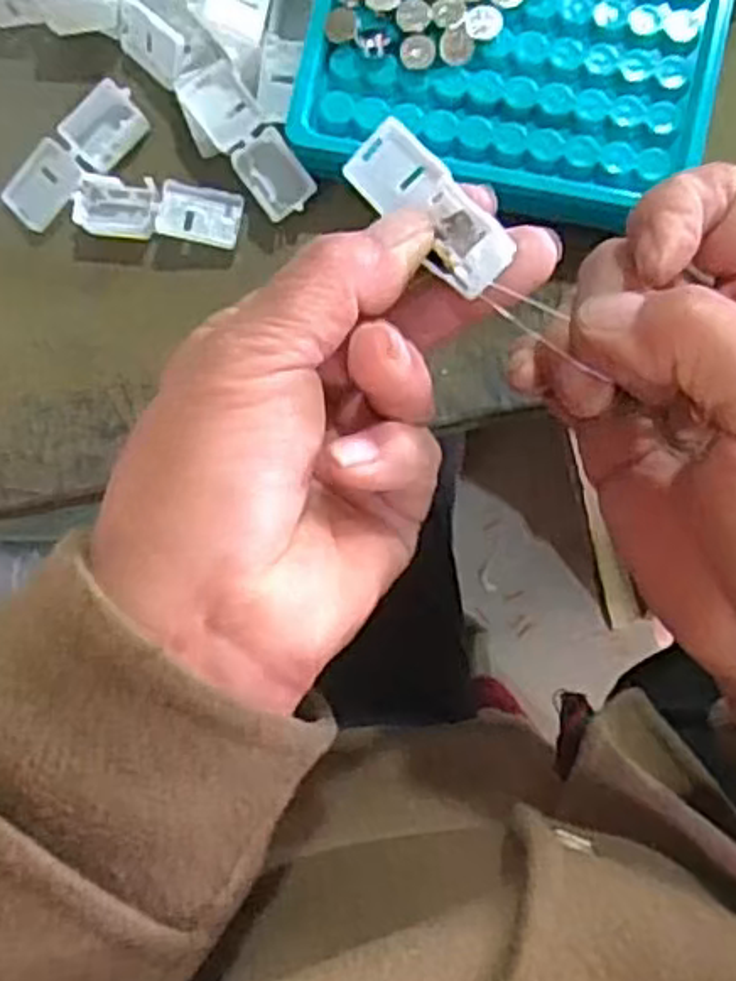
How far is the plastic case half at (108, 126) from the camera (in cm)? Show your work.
Edges: (70, 151), (129, 92)
Physical size: about 2.9 cm
Apparent size = sqrt((129 - 70)^2 + (151 - 92)^2) = 83 px
Focal length: about 970 px
Distance from the camera = focal length * physical size / apparent size = 970 * 2.9 / 83 = 33.9 cm
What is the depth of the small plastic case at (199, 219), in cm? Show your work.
Edges: (157, 205), (241, 224)
Physical size: about 2.9 cm
Apparent size = sqrt((241 - 157)^2 + (224 - 205)^2) = 86 px
Distance from the camera = focal length * physical size / apparent size = 970 * 2.9 / 86 = 32.7 cm
